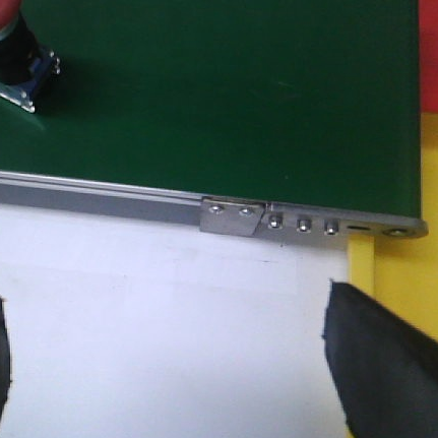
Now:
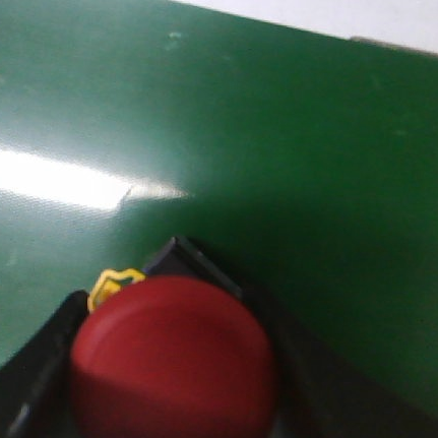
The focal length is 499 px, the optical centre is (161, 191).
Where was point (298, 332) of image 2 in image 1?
on the gripper
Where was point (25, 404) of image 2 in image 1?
on the gripper
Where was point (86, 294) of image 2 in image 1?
on the gripper
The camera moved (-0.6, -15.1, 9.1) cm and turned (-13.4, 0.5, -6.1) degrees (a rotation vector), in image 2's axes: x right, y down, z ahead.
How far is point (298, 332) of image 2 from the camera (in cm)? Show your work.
Match in image 1: it moves with the camera, so can't triangulate
Depth by eye ≈ 9.0 cm
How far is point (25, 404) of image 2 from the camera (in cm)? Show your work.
Match in image 1: it moves with the camera, so can't triangulate
Depth by eye ≈ 7.1 cm
